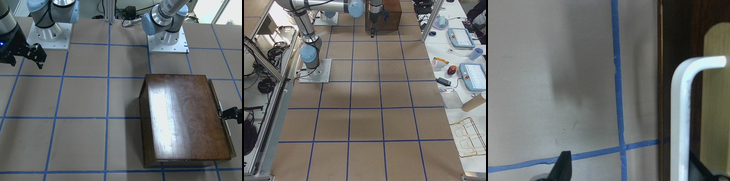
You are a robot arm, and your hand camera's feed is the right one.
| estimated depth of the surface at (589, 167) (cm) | 27.9 |
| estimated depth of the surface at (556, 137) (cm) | 26.0 |
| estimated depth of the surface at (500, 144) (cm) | 24.5 |
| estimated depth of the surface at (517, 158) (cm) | 25.3 |
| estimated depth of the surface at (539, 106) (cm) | 24.7 |
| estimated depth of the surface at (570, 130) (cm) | 26.2 |
